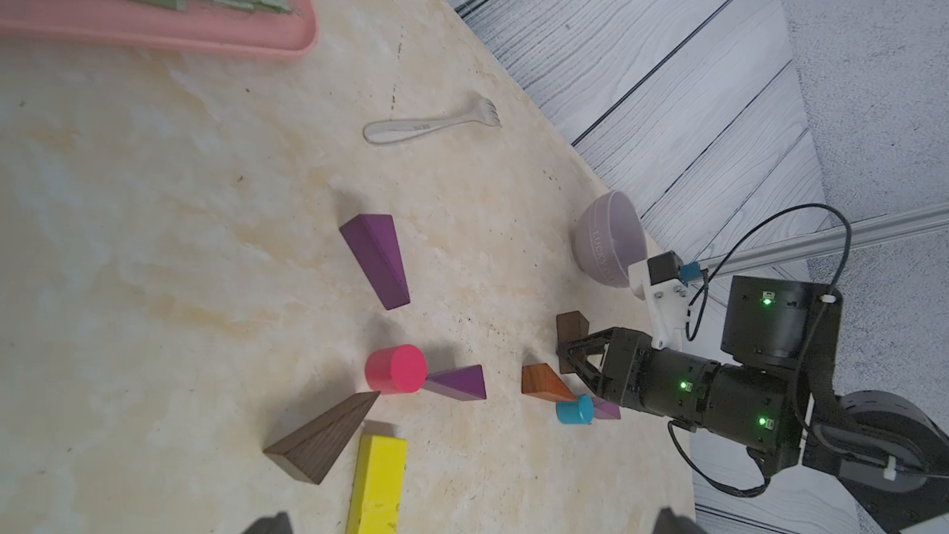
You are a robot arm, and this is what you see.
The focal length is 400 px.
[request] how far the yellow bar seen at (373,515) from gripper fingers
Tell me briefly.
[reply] approx 0.174 metres
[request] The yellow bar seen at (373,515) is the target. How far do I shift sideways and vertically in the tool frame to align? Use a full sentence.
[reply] Move the gripper 0.054 metres to the left and 0.131 metres down.
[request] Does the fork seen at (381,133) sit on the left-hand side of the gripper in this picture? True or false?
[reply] true
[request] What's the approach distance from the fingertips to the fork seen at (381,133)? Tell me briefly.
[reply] The fork seen at (381,133) is 0.279 metres ahead.
